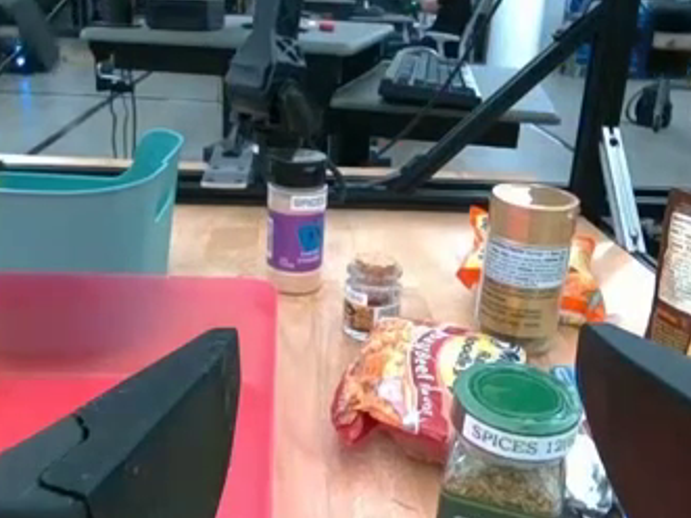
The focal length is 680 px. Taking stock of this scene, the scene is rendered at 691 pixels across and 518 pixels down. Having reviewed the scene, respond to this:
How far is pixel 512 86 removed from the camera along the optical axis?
72.8 cm

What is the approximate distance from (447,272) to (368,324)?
142 millimetres

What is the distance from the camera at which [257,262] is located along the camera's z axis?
23.79 inches

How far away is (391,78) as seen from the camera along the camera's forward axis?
1017mm

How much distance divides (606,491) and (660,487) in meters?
0.272

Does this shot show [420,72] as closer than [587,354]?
No

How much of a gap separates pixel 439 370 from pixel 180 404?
30.6 centimetres

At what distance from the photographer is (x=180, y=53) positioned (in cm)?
107.7

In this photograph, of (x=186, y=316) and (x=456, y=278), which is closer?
(x=186, y=316)

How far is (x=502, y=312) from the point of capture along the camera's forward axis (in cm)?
48.6

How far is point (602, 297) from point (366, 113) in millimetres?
557

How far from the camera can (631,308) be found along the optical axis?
1.840ft

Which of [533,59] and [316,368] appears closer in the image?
[316,368]

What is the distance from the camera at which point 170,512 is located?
7.7 cm

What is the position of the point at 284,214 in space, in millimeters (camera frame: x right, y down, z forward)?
(-47, -36, 528)

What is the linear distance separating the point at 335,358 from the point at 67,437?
39.3 cm

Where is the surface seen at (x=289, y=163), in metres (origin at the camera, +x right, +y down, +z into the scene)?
(-0.043, -0.074, 0.519)

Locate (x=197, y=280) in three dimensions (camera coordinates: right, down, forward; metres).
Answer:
(-0.088, 0.013, 0.401)

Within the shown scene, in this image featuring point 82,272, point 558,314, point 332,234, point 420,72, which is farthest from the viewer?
point 420,72

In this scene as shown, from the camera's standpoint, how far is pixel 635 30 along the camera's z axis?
0.709m

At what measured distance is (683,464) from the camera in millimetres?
80

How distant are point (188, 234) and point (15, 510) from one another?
62.0 cm

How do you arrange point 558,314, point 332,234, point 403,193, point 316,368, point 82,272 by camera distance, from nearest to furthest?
1. point 82,272
2. point 316,368
3. point 558,314
4. point 332,234
5. point 403,193
